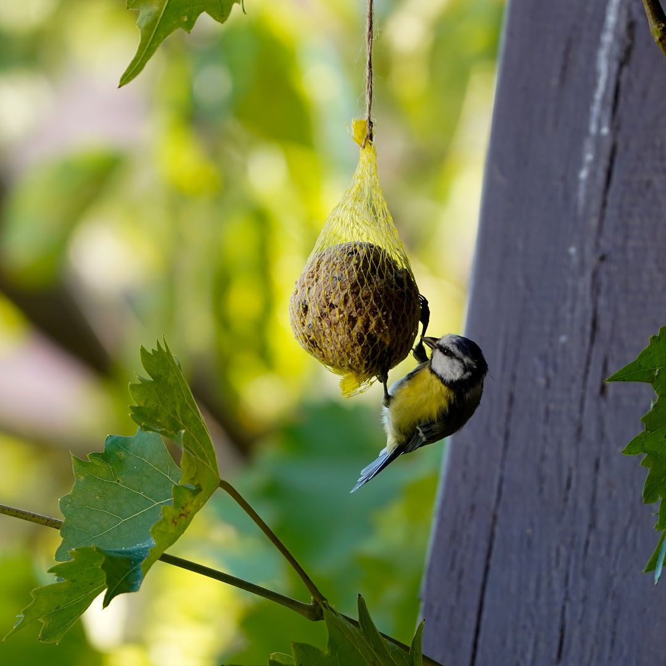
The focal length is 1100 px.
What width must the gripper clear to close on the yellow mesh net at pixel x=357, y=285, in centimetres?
5.7
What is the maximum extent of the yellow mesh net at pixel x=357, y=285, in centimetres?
12.9
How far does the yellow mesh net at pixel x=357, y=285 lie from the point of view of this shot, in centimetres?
51.2
